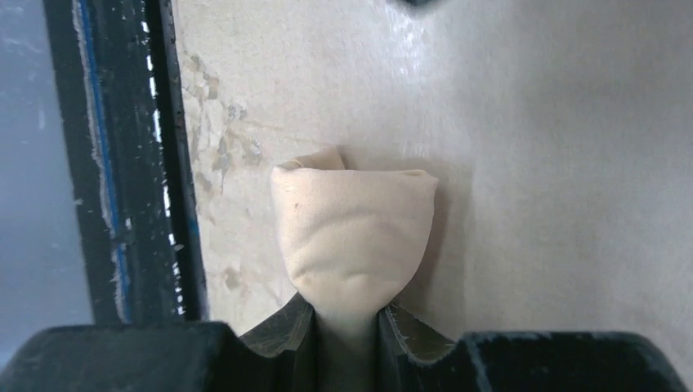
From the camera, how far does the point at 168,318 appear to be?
0.233 meters

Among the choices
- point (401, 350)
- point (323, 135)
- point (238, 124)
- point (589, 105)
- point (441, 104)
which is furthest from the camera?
point (238, 124)

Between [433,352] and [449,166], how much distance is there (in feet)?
0.251

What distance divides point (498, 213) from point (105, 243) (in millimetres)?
265

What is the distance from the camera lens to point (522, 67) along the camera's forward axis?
0.375 feet

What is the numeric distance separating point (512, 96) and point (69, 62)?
285mm

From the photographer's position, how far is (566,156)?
0.112 meters

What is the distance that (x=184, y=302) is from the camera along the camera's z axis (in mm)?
226

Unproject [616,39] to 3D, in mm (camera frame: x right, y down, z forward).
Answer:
(76, -47, 101)

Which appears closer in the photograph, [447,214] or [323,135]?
[447,214]

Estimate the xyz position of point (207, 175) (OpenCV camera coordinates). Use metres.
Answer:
(-0.082, -0.014, 0.200)

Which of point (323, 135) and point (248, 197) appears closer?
point (323, 135)

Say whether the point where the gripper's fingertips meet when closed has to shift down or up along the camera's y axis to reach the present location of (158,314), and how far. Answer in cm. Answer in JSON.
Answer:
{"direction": "down", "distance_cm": 4.1}

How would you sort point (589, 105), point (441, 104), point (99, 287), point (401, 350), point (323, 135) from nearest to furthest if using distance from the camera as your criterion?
point (401, 350)
point (589, 105)
point (441, 104)
point (323, 135)
point (99, 287)

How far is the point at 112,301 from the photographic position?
261mm

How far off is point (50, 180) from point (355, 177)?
0.302 m

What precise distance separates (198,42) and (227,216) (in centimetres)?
9.5

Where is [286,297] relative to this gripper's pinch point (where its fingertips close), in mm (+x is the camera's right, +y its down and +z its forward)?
(-32, 14, 36)

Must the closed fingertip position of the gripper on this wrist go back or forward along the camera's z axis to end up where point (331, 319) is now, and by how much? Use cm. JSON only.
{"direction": "back", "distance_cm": 4.0}

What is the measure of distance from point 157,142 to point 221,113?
0.057m

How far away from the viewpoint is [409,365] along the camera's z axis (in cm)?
6.0

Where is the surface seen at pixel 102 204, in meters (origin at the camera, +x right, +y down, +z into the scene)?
(-0.176, 0.003, 0.247)

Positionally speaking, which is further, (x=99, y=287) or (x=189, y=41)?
(x=99, y=287)

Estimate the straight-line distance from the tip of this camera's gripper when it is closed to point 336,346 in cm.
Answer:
3.9

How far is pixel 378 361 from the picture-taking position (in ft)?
0.369

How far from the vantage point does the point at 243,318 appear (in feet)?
0.662

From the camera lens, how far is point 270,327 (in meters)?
0.087
